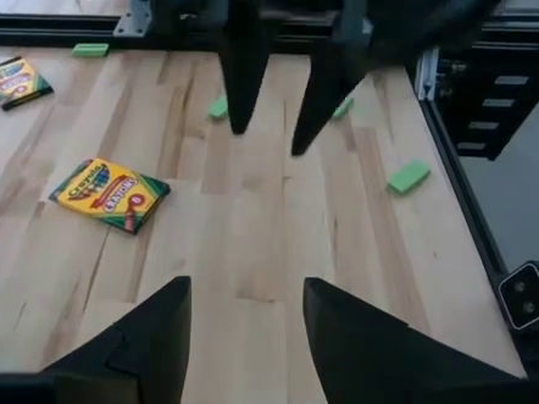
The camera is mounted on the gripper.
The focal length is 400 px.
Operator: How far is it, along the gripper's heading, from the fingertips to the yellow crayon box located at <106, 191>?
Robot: Roughly 30.9 centimeters ahead of the tips.
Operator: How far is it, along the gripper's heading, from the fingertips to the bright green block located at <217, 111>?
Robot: Roughly 43.0 centimeters ahead of the tips.
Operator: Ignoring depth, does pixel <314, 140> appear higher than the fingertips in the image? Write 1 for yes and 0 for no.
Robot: 1.
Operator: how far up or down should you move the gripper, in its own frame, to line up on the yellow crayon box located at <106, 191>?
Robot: Move 5.5 centimeters down.
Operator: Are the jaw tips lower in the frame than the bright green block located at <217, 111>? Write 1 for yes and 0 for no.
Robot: 1.
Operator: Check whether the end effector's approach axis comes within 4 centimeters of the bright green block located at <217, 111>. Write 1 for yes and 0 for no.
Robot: 1
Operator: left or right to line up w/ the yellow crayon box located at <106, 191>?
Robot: Left, judging by the image.
